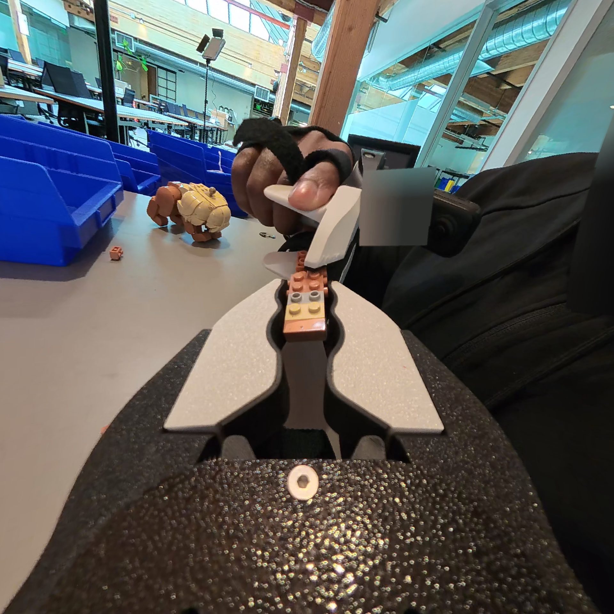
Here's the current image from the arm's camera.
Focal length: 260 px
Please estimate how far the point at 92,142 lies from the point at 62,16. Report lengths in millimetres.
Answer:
roughly 7770mm
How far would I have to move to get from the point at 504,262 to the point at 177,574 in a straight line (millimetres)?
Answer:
roughly 254mm
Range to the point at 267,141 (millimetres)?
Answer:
roughly 156mm
